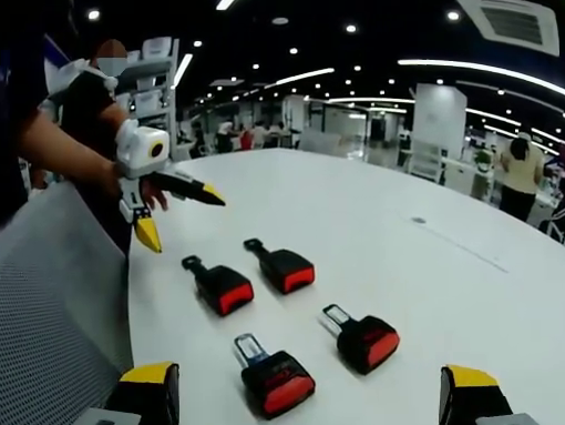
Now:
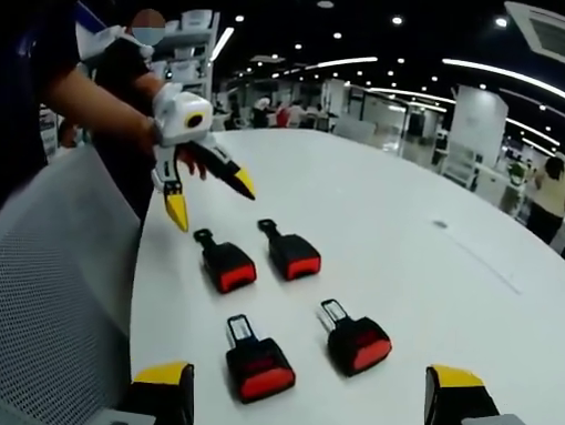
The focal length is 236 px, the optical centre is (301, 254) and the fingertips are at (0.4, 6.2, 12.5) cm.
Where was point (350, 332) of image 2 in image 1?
[357, 332]
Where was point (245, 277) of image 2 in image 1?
[243, 297]
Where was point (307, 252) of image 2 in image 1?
[299, 264]
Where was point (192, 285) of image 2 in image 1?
[190, 312]
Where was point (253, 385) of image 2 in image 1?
[274, 399]
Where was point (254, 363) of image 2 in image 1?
[272, 377]
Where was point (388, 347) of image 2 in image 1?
[396, 339]
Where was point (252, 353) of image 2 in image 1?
[267, 368]
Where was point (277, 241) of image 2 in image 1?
[267, 258]
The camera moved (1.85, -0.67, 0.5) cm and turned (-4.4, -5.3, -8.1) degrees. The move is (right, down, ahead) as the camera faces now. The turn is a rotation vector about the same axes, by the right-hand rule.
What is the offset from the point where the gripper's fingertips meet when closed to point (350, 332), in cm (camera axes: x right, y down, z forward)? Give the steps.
In image 1: (357, 332)
Lens distortion: small
With the camera's turn undone = (357, 332) rotated by (4.4, 5.3, 8.1) degrees = (369, 323)
Disparity in x = 369 − 350 = 19 px
Pixels from centre = 369 − 301 = 68 px
Depth = (focal length × move right − pixels from centre × move ahead) / disparity = (236 × 1.85 − 68 × 0.5) / 19 = (436.6 − 34) / 19 = 402.6 / 19 = 21.2 cm
Right of the camera ≈ 4.6 cm
Down from the camera ≈ 7.4 cm
Offset = (right, down, depth) − fingertips = (4.6, 7.4, 21.2) − (0.4, 6.2, 12.5) = (4.2, 1.2, 8.7) cm
Is that point where the fingertips would close? no
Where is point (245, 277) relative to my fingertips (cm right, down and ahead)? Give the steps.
In image 1: (243, 297)
Lens distortion: small
With the camera's turn undone = (243, 297) rotated by (4.4, 5.3, 8.1) degrees = (262, 271)
Disparity in x = 262 − 245 = 17 px
Pixels from centre = 262 − 301 = -39 px
Depth = (focal length × move right − pixels from centre × move ahead) / disparity = (236 × 1.85 − (-39) × 0.5) / 17 = (436.6 − (-19.5)) / 17 = 456.1 / 17 = 26.8 cm
Right of the camera ≈ -6.6 cm
Down from the camera ≈ 2.7 cm
Offset = (right, down, depth) − fingertips = (-6.6, 2.7, 26.8) − (0.4, 6.2, 12.5) = (-7.0, -3.5, 14.3) cm
Is that point where the fingertips would close? no
